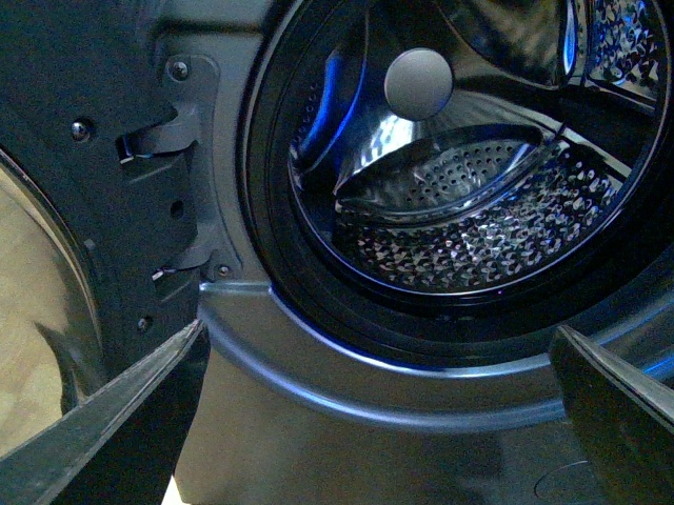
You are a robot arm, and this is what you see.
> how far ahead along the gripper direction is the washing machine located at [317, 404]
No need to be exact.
208 millimeters
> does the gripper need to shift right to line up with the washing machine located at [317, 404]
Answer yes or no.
no
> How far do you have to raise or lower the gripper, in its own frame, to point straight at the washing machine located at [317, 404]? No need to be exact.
down by 265 millimeters
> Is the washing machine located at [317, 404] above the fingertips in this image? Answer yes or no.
no
